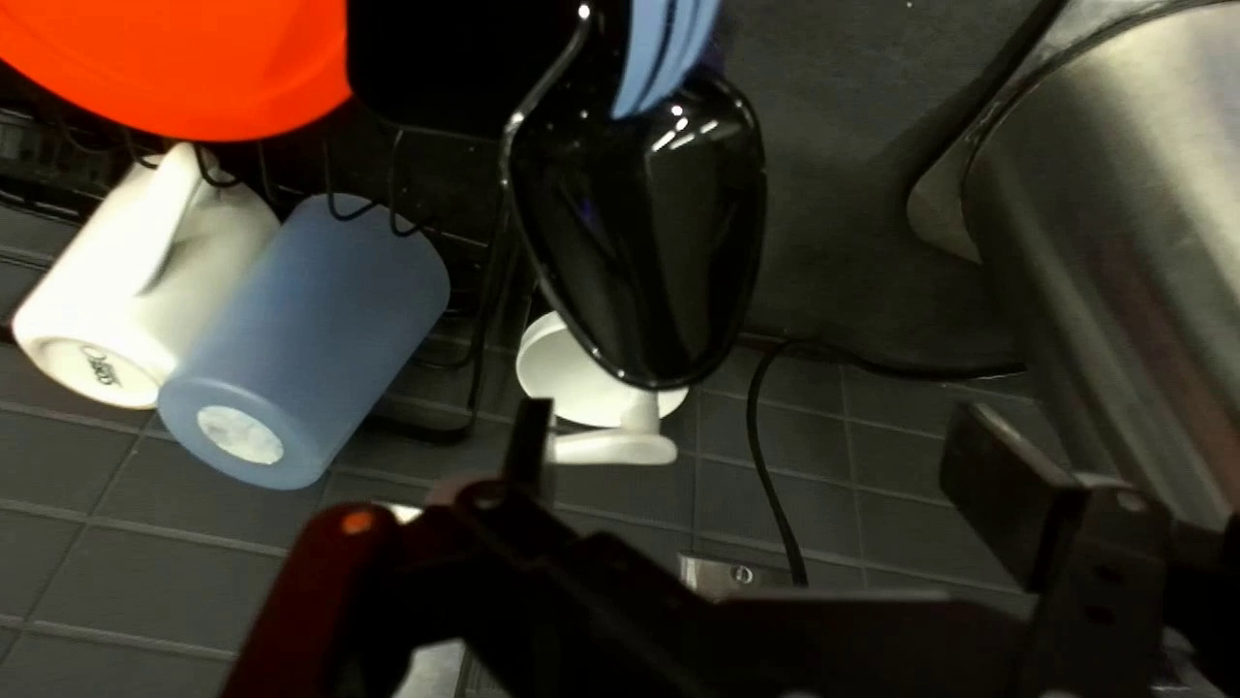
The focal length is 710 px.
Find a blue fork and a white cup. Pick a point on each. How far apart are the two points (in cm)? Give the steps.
Blue fork: at (668, 48), depth ~ 13.0 cm
White cup: at (135, 291), depth ~ 29.1 cm
Gap across the image ~ 21.0 cm
Depth gap = 29.1 - 13.0 = 16.1 cm
Total distance = sqrt(gap across the image**2 + depth gap**2) = sqrt(21.0**2 + 16.1**2) = 26.5 cm
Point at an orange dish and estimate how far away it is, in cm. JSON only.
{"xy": [183, 68], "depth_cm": 25.2}
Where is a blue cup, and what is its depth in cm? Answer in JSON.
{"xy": [305, 339], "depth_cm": 29.8}
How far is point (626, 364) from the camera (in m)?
0.144
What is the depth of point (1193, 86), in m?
0.260
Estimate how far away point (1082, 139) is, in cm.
28.3
